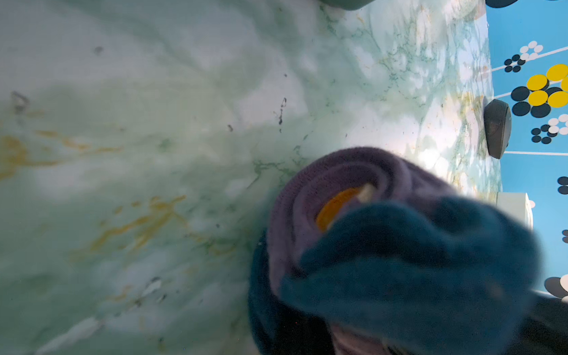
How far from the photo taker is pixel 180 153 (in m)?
0.075

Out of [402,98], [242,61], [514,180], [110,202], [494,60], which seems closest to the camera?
[110,202]

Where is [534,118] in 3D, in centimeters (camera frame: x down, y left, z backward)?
(-11.1, -50.9, -42.4)

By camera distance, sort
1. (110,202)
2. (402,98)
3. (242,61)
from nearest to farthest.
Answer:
(110,202) → (242,61) → (402,98)

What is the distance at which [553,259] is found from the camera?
1.508ft

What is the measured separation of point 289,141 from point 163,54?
5.4 cm

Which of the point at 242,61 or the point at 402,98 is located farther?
the point at 402,98

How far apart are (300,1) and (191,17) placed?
5.7 centimetres

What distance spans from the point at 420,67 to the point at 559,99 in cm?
45.3

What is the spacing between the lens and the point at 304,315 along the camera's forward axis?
3.05 inches

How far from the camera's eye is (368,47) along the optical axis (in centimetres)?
14.2

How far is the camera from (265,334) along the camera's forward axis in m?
0.086

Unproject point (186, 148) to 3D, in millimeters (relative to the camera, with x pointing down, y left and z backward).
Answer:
(-9, 31, -76)

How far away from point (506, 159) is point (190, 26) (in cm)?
65.7

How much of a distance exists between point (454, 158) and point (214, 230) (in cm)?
28.0

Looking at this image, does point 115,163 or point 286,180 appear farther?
point 286,180

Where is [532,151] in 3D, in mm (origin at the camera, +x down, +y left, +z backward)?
(-50, -519, -438)

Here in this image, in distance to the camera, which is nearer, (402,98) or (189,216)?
(189,216)

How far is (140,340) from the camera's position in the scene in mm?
69

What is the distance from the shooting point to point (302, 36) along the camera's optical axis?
10.7 centimetres

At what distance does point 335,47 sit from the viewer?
0.122 m

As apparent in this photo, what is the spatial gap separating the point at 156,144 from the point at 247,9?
0.061 meters

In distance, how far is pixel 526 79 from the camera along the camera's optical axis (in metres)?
0.415
